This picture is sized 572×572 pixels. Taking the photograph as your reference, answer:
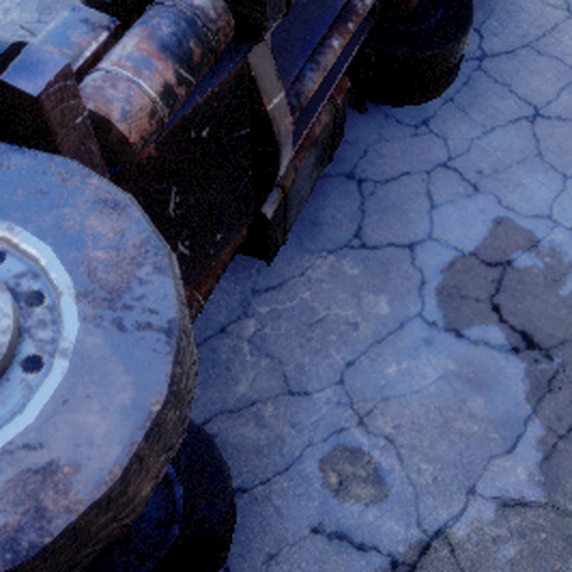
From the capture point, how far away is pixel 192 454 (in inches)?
163

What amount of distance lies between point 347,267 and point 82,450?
11.4 feet

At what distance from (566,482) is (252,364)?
84.4 inches

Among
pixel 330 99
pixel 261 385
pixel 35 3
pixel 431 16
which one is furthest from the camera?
pixel 35 3

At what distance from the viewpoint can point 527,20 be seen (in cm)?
619

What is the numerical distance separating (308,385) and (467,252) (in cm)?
153

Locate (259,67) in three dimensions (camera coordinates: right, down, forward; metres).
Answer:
(-0.11, -1.07, 3.35)

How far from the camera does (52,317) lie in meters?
1.94

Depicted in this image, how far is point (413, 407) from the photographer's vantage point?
442 cm

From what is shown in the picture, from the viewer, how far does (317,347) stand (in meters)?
4.76

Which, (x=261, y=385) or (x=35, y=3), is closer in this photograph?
(x=261, y=385)

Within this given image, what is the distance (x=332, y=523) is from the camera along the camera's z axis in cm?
414

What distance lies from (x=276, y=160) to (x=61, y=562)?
8.27ft

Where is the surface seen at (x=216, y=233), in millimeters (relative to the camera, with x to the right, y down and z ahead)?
(-376, -317, 4094)

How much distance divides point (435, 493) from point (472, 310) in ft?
4.23

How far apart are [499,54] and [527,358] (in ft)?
10.0

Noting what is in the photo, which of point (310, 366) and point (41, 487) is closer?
point (41, 487)

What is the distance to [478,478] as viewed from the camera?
162 inches

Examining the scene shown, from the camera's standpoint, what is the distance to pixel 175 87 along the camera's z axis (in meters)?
2.85

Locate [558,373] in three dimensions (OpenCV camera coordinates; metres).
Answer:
(1.82, 0.57, 4.37)

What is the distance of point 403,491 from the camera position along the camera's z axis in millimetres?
4163

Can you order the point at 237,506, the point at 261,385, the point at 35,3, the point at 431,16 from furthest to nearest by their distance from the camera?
the point at 35,3
the point at 431,16
the point at 261,385
the point at 237,506
